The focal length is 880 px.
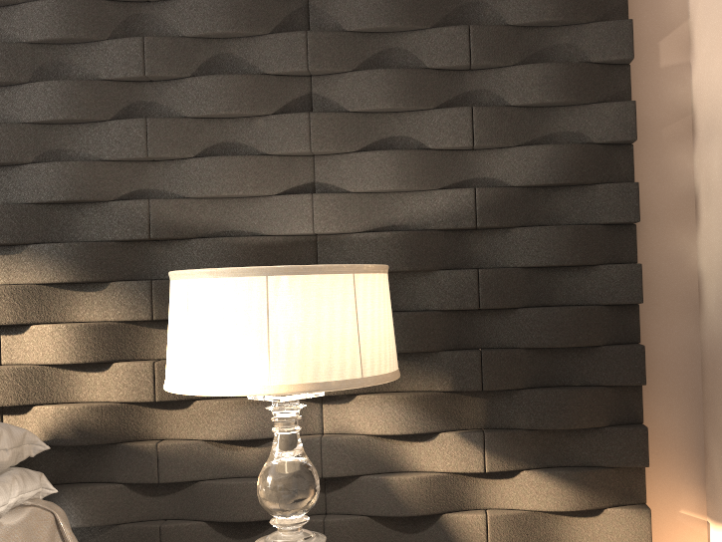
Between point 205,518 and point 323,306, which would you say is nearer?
point 323,306

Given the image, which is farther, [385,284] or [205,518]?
[205,518]

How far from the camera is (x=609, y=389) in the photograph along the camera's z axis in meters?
2.11

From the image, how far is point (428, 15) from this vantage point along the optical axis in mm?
2162

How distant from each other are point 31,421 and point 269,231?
29.7 inches

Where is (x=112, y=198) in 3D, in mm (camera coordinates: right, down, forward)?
(-610, -178, 2231)

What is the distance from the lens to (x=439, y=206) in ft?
7.05

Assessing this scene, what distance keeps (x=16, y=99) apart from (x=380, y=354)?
48.1 inches

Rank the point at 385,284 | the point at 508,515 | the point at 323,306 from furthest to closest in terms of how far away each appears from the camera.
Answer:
the point at 508,515, the point at 385,284, the point at 323,306

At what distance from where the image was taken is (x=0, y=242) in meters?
2.24

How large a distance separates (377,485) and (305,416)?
9.7 inches

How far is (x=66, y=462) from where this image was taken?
225 cm

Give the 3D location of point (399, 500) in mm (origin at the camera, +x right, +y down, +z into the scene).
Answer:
(95, 558, 2127)

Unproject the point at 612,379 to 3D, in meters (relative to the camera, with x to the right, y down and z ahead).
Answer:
(0.62, 0.26, 2.10)

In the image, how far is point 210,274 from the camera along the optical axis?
1603mm

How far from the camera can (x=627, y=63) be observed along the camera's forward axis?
2131mm

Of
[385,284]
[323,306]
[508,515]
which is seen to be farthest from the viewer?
[508,515]

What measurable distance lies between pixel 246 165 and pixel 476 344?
0.72 metres

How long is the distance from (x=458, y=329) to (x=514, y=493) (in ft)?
1.40

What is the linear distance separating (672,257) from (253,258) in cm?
105

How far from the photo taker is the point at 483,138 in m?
2.13

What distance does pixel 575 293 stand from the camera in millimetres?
2129
